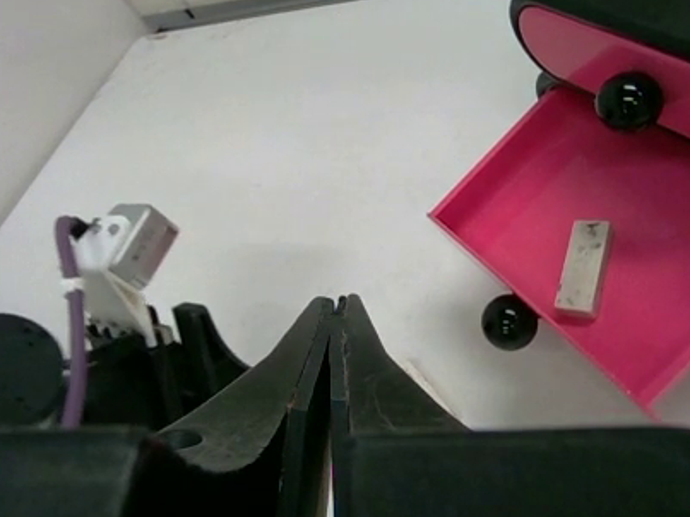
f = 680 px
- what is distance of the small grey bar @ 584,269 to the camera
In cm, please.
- 35.6 cm
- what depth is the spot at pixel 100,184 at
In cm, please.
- 79.2 cm
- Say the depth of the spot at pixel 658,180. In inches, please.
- 14.4 in
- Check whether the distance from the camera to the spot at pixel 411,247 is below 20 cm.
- No
